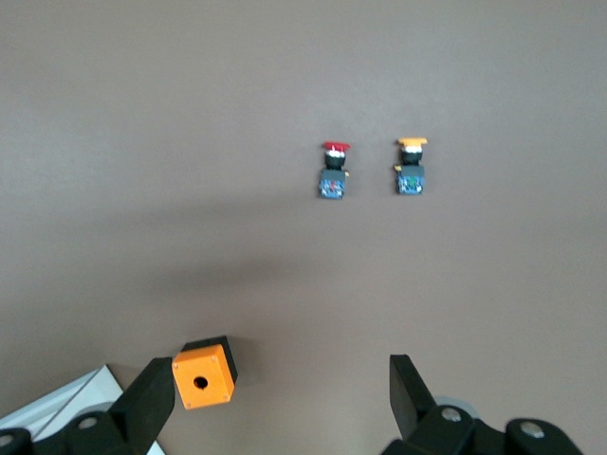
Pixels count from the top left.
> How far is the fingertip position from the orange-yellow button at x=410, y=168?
40.1 centimetres
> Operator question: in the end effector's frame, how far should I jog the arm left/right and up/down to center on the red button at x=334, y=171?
5.4 centimetres right, then 9.9 centimetres up
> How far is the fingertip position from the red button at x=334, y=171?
37.7 centimetres
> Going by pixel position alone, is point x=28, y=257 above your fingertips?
yes
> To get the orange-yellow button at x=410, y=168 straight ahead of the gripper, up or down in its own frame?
up
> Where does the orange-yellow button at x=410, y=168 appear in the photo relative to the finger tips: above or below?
above
